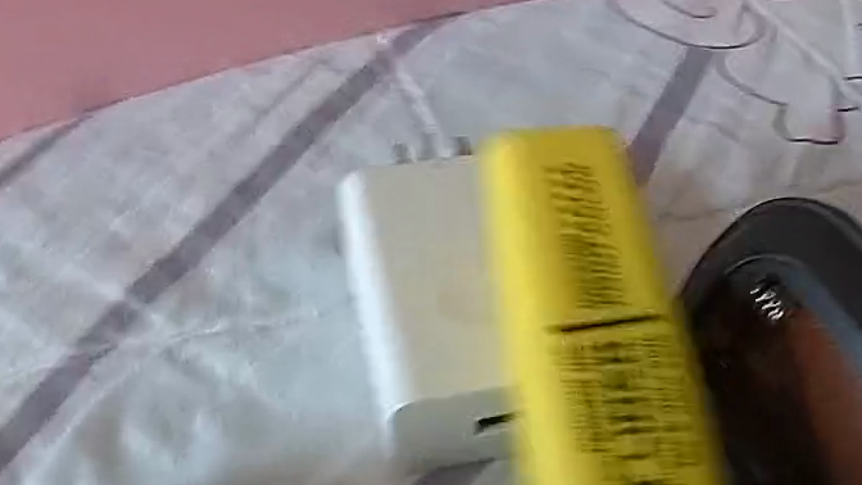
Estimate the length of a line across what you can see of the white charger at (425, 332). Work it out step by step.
Actual size ≈ 5.3 cm
Edge pixels: (404, 163), (443, 466)
Size in pixels = sqrt((443 - 404)^2 + (466 - 163)^2) = 305 px
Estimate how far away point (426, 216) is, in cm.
13.1
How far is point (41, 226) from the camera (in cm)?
16.1
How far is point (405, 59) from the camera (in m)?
0.192
